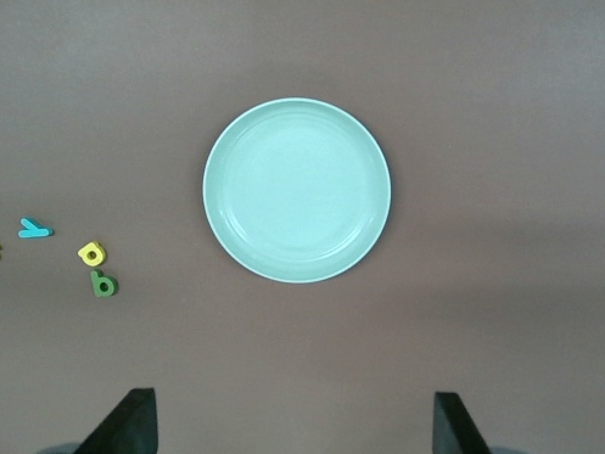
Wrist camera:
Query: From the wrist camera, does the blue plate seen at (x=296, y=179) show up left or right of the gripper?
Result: Compared with the jaws, the blue plate seen at (x=296, y=179) is off to the left.
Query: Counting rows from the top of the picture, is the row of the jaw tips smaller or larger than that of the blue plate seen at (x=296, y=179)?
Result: The row number is larger for the jaw tips.
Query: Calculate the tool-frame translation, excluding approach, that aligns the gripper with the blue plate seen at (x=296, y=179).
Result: Aligning the claw with the blue plate seen at (x=296, y=179) in the gripper frame takes 2.3 cm to the left and 7.4 cm up.
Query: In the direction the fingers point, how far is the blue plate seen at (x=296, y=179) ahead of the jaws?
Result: For the fingertips to be even with the blue plate seen at (x=296, y=179), the arm must advance 36.0 cm.
